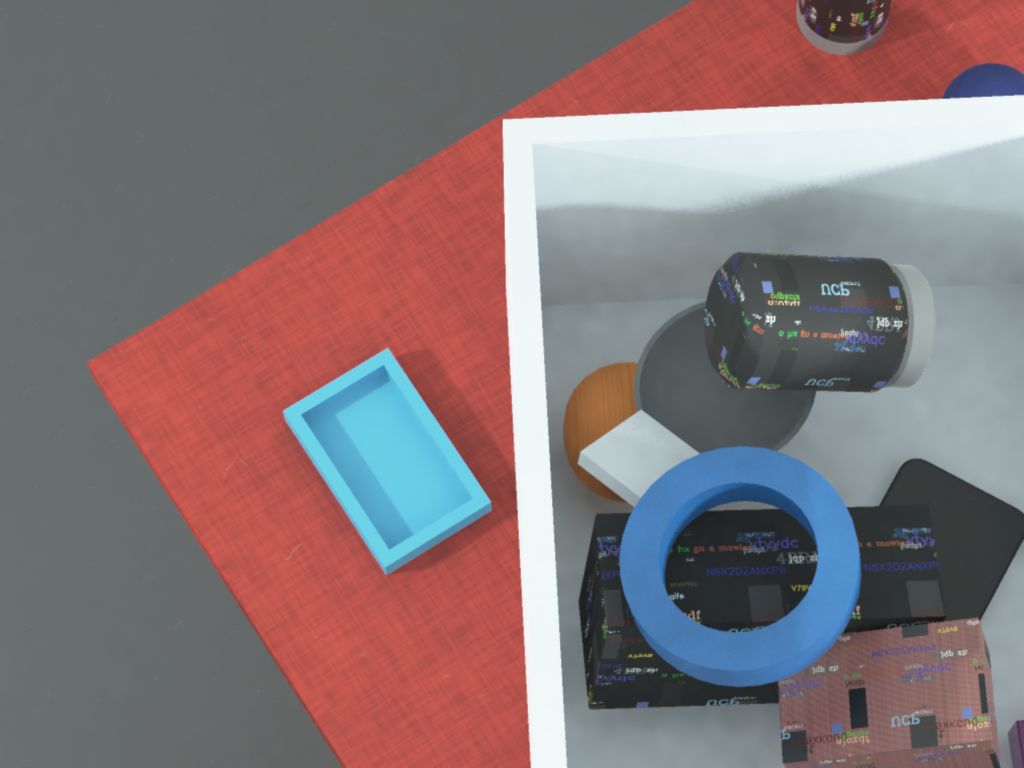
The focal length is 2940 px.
**The jar located at (818, 323) is how far from the camera? I need it in m.**
About 1.42 meters

**Is the tray located at (387, 461) less than 0.8 meters out from the lens? Answer yes or no.**
No

**What's the depth of pixel (194, 163) in this frame? I need it in m.**
About 2.36 meters

**Is pixel (911, 456) more in the foreground than pixel (385, 5)? Answer yes or no.**
Yes

**How far is the box located at (894, 701) from me, looking through this camera? I need it in m.**
About 1.41 meters

**the depth at pixel (398, 399)? I need it in m.**
About 1.59 meters

**what is distance of pixel (935, 295) to the camera
I need it in m.**
About 1.61 meters

